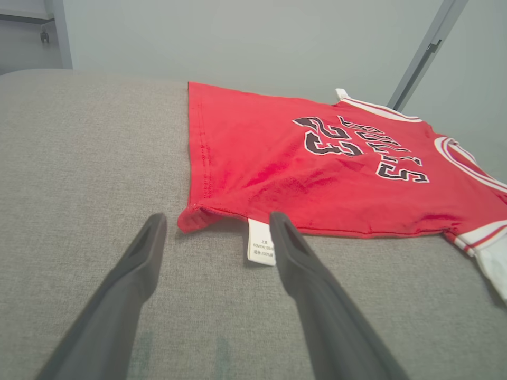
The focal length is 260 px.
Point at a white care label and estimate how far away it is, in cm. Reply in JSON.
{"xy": [261, 246], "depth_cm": 18.5}
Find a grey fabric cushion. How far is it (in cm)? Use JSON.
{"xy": [33, 170], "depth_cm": 21.7}
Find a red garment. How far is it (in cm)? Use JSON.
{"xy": [347, 165], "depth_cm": 27.4}
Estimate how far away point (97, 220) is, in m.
0.192
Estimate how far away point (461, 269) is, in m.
0.215
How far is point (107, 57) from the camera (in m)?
0.712
